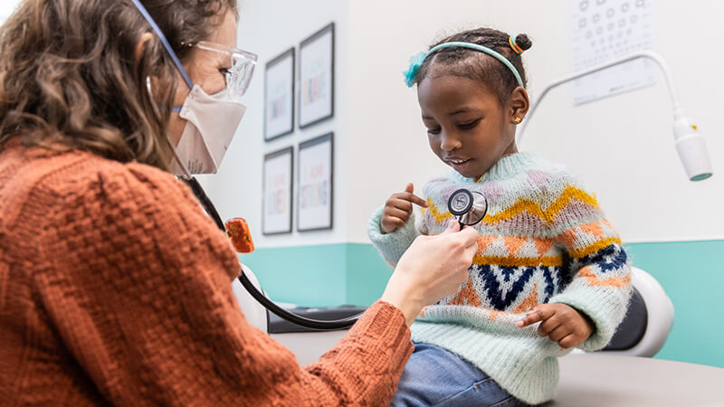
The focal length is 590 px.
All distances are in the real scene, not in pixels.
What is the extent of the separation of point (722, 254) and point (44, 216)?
1.82 metres

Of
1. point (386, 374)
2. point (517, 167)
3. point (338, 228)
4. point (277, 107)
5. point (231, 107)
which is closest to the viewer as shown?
point (386, 374)

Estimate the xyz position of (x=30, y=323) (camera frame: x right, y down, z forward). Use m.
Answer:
(-0.28, 0.10, 0.51)

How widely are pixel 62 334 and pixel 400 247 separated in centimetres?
74

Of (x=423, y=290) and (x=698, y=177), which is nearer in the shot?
(x=423, y=290)

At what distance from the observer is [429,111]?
3.53 feet

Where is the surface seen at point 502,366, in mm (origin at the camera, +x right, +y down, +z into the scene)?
(231, 268, 969)

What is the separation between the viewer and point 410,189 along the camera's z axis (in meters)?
1.16

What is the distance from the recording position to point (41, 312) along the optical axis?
51cm

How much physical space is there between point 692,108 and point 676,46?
217 mm

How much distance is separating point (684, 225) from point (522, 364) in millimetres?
1171

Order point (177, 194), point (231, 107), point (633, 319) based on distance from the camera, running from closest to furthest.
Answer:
1. point (177, 194)
2. point (231, 107)
3. point (633, 319)

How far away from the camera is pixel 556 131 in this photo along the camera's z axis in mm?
2312

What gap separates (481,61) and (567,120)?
4.40 feet

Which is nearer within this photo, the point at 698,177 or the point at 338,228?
the point at 698,177

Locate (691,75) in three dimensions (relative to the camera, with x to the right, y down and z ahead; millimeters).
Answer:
(1039, -403, 1860)

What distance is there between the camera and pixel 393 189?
8.49 ft

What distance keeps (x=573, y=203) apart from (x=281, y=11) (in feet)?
8.16

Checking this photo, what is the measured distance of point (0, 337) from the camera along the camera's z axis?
0.52 m

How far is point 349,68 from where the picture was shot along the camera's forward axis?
2555 mm

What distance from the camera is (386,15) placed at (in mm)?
2623

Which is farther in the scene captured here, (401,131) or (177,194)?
(401,131)

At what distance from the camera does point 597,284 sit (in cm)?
97
